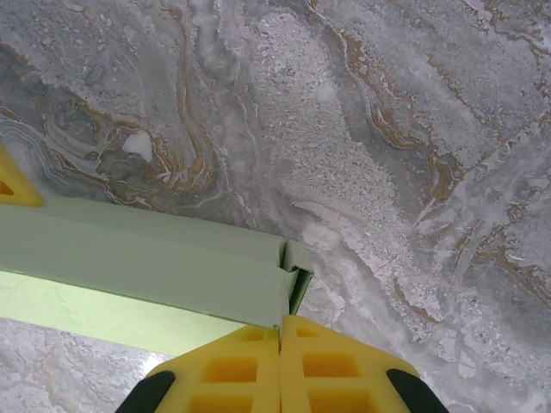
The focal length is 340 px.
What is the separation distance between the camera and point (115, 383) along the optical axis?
0.733 feet

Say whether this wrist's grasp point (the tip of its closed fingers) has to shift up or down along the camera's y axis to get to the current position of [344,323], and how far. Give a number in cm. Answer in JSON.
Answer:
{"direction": "down", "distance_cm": 4.0}

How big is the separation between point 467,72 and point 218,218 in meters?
0.186

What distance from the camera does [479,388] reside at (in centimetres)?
21.2

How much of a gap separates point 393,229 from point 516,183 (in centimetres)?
8.2

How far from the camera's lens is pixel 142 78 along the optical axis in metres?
0.224

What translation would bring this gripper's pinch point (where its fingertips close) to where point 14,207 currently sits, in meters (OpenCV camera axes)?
(-0.101, -0.035, 0.034)

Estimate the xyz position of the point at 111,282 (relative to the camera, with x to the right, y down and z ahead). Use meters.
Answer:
(-0.045, 0.020, 0.090)

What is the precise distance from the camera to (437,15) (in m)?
0.214

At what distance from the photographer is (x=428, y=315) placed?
8.42 inches

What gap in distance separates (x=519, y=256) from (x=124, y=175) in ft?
0.859

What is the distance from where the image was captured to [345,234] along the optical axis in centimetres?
21.7

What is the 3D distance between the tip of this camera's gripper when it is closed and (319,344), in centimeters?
2.2

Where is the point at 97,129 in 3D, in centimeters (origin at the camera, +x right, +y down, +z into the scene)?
(-12.1, -5.2, 22.5)

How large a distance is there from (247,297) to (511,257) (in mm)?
199

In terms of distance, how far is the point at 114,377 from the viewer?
0.224 metres

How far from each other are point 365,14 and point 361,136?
8.0 cm

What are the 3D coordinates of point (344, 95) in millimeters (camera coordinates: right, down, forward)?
(44, -72, 217)

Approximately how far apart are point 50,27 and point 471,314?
1.109ft

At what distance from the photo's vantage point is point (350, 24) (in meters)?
0.217

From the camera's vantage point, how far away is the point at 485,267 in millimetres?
212

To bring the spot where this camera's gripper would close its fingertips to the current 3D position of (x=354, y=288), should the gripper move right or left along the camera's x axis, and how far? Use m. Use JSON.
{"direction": "right", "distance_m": 0.049}
